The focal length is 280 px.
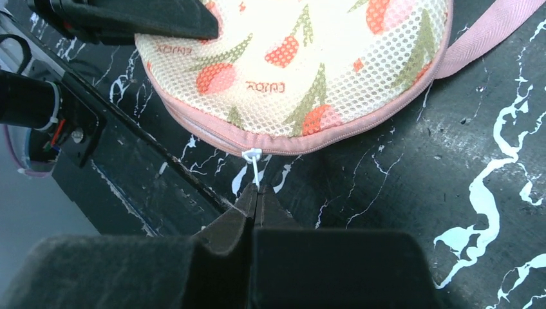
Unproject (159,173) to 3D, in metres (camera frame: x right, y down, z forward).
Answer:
(-0.115, 0.016, 0.280)

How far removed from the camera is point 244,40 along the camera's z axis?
16.5 cm

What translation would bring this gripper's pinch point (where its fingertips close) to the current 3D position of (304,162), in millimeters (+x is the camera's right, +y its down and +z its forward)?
(31, -14, 61)

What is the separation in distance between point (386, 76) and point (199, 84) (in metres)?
0.100

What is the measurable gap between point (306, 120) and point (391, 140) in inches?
2.95

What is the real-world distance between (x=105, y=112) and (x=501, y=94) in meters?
0.373

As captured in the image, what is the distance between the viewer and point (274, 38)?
159mm

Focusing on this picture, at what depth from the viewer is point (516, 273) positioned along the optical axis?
151 millimetres

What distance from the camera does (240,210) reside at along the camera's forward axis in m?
0.102

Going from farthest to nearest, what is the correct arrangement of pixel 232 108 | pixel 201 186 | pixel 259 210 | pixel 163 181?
pixel 163 181 > pixel 201 186 > pixel 232 108 > pixel 259 210

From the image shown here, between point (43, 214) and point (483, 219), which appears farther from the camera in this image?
point (43, 214)

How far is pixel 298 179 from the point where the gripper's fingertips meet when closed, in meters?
0.068

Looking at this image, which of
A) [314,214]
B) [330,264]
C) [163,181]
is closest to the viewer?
[330,264]

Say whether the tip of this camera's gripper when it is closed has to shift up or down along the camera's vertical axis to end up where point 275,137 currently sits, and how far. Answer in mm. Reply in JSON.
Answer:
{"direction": "up", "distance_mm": 28}

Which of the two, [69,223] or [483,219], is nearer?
[483,219]

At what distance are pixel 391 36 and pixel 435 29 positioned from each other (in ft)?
0.065

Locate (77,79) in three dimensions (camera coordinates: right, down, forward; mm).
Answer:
(-256, -102, 361)

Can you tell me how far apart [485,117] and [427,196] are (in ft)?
0.187

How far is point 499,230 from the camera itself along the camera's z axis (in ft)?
0.510

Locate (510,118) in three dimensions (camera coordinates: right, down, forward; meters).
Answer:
(0.135, -0.022, 0.158)

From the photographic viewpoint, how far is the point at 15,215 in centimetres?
40.2

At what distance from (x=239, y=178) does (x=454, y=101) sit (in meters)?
0.163

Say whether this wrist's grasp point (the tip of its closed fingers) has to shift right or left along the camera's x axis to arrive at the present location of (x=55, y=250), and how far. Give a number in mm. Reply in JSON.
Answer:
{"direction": "left", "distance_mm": 17}

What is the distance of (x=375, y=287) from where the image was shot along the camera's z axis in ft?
0.097

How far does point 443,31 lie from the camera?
5.26 inches

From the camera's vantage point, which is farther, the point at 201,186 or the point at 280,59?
the point at 201,186

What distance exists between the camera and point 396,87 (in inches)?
5.41
